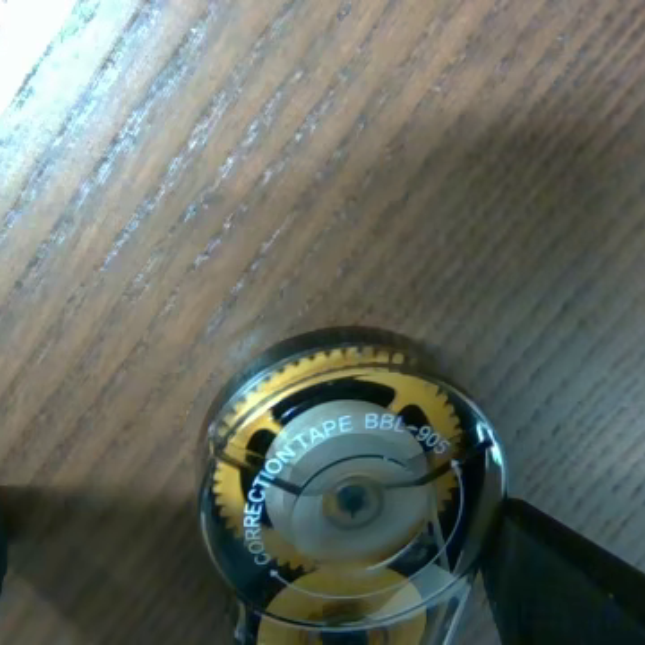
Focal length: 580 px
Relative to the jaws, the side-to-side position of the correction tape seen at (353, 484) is 1.9 cm to the right.
